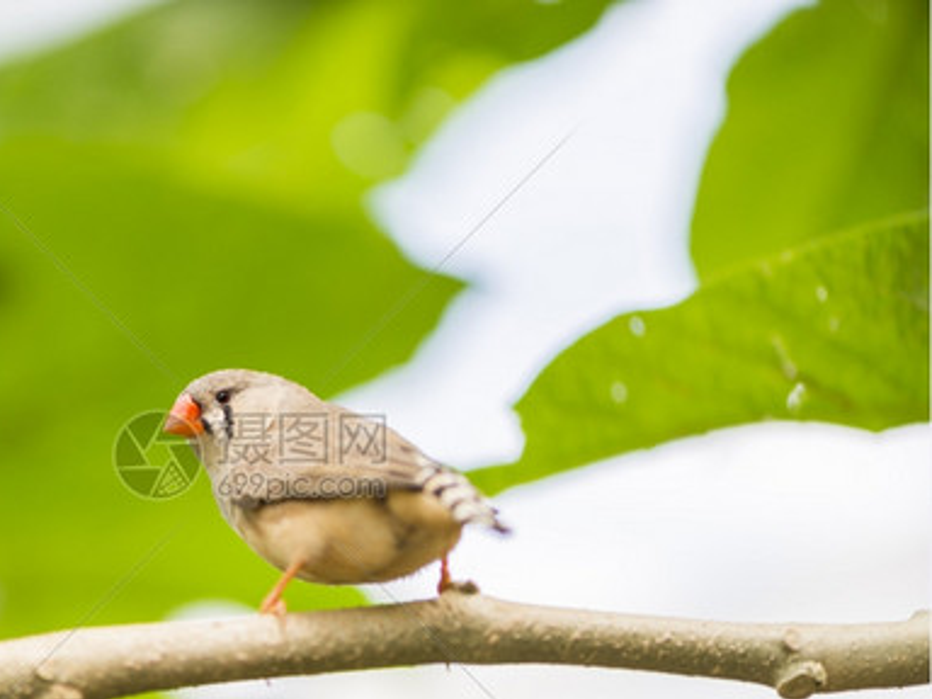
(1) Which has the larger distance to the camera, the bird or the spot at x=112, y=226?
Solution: the spot at x=112, y=226
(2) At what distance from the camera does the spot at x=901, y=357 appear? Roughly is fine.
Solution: about 61 centimeters
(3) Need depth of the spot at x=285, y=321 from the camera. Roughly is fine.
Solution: about 83 centimeters
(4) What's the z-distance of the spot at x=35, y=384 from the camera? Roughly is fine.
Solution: about 85 centimeters
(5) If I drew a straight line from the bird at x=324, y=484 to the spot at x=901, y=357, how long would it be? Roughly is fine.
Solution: about 15 centimeters
